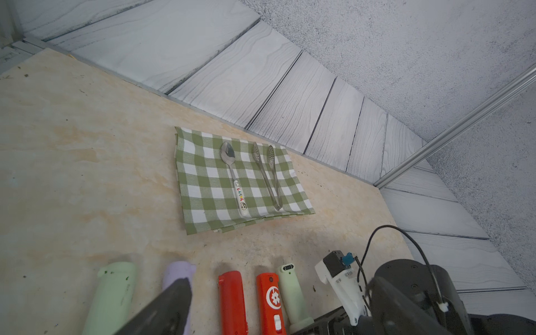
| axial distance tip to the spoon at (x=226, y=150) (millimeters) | 356 |
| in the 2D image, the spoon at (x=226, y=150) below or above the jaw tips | above |
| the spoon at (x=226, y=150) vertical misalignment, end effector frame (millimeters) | 58 down |
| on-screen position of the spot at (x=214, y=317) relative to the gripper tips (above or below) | below |
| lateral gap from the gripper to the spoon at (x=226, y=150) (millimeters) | 113 left |
